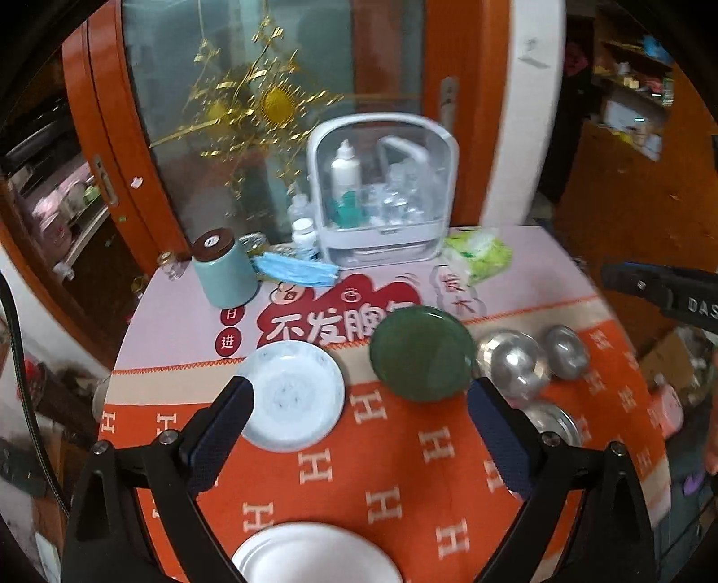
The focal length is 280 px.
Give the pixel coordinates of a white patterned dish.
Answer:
(292, 395)

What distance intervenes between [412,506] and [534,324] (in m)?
0.397

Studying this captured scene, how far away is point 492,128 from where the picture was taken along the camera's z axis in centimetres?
47.4

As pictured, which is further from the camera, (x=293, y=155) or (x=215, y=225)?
(x=215, y=225)

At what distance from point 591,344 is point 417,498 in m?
0.460

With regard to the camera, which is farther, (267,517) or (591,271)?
(591,271)

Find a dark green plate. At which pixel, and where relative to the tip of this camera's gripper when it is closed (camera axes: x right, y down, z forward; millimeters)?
(422, 354), offset (106, 47, 304)

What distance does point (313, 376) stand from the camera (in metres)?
0.412

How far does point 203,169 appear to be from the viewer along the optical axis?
1.645 feet

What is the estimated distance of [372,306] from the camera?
0.510 meters

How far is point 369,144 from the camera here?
428 millimetres

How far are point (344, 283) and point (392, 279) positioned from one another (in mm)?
97

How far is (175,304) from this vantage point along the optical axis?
533 millimetres

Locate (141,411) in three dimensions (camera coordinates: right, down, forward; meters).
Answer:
(-0.398, 0.198, 0.366)

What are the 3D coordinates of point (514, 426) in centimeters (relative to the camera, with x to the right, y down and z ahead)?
(5.1, 4.0, 7.3)

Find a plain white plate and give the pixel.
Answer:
[314,556]

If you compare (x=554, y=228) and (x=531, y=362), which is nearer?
(x=531, y=362)

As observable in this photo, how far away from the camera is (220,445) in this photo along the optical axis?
7.8 cm

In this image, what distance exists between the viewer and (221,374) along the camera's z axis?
42.3 cm

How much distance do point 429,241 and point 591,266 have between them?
1884 mm
